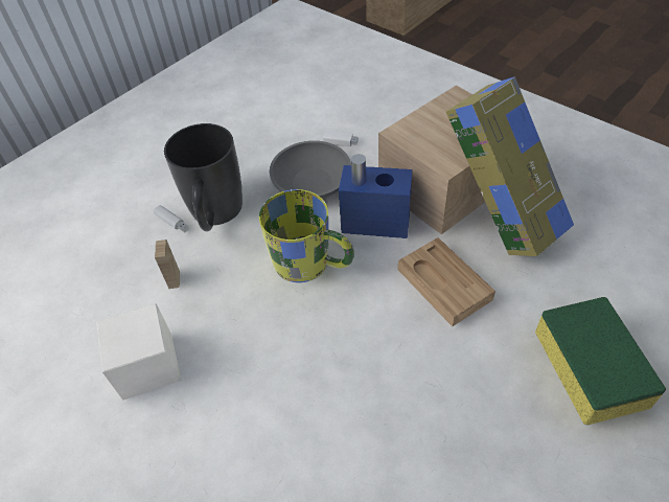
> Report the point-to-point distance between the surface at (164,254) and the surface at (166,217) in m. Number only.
0.11
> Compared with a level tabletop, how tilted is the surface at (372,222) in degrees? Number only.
90
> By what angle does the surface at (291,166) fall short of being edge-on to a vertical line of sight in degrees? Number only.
56
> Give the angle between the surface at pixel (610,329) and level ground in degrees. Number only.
0
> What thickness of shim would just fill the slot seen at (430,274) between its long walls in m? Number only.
0.02
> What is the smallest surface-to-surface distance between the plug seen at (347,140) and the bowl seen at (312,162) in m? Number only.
0.03
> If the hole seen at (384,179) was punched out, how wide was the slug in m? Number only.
0.02
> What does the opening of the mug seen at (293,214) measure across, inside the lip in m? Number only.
0.07
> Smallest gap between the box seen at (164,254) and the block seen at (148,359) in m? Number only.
0.06
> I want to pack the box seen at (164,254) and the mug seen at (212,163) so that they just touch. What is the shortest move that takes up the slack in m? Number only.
0.04
